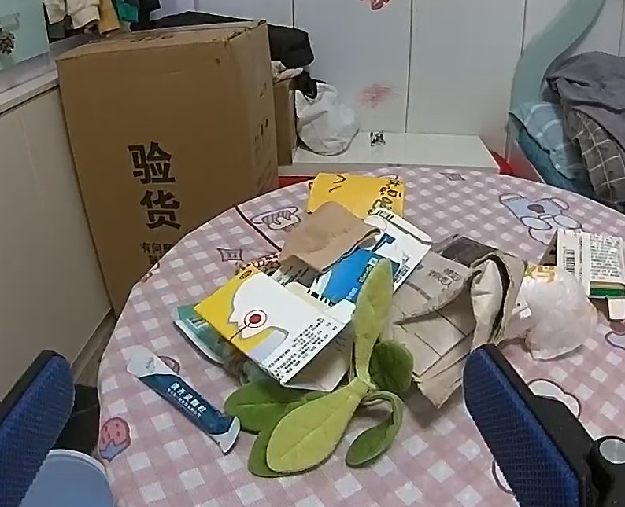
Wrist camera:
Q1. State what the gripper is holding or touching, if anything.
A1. Nothing; its jaws are open and empty

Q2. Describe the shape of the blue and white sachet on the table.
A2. Long, narrow and flat

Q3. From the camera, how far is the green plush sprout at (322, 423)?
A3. 264 mm

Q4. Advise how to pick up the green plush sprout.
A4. Grip it gently around its soft middle where the leaves meet, and lift it slowly so nothing nearby is dragged along.

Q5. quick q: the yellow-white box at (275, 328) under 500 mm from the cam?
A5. yep

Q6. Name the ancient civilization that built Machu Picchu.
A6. Machu Picchu was built by the Inca in the 15th century.

